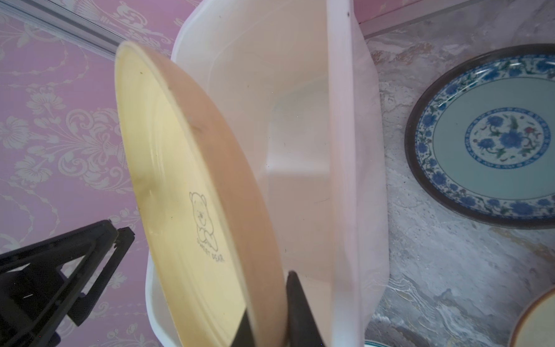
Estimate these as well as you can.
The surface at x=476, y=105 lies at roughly twenty-one centimetres from the camera.
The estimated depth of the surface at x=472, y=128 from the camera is twenty-one centimetres.
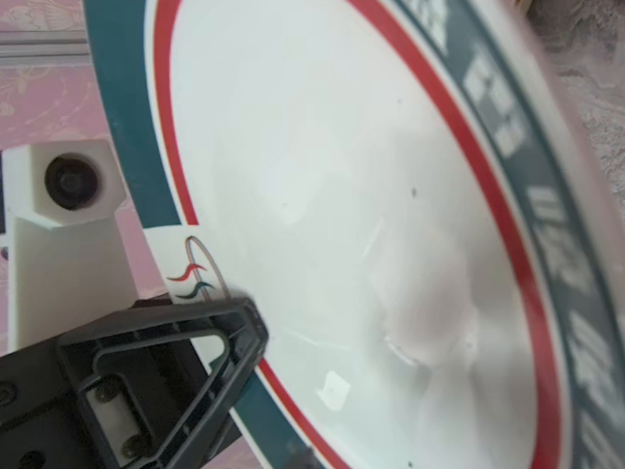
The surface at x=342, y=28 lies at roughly eight centimetres from the camera.
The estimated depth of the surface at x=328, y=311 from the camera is fourteen centimetres.
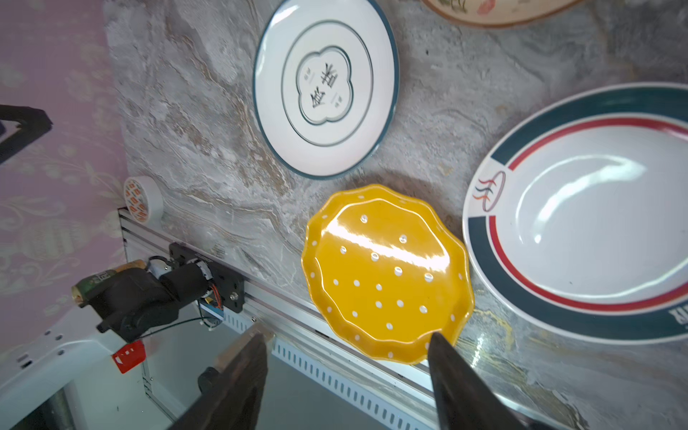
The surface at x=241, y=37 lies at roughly thirty-one centimetres from the camera.
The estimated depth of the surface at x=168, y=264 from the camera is forty-nine centimetres.
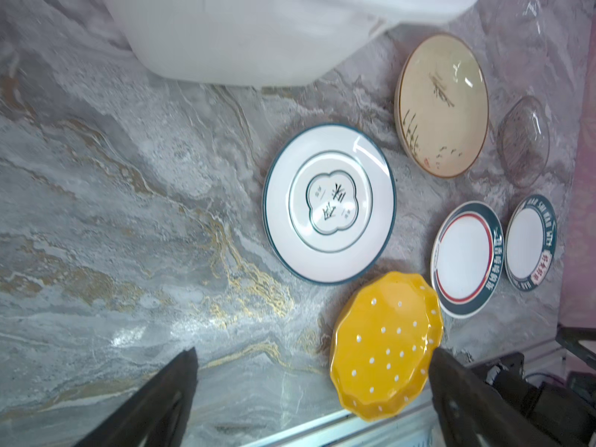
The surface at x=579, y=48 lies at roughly forty-nine centimetres from the camera.
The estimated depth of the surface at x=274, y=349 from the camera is thirty-one centimetres.
